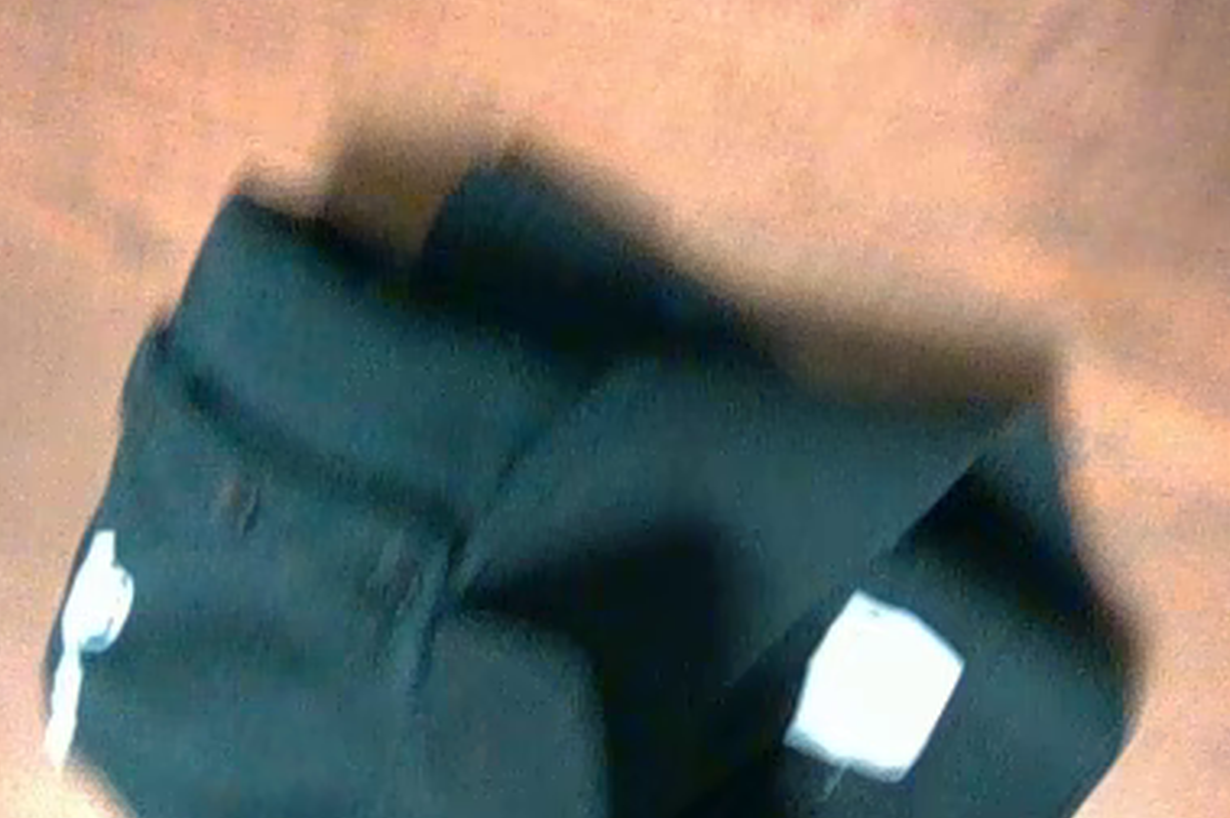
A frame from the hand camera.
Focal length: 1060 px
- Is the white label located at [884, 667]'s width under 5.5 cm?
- Yes
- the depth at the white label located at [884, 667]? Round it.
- Roughly 0.21 m.
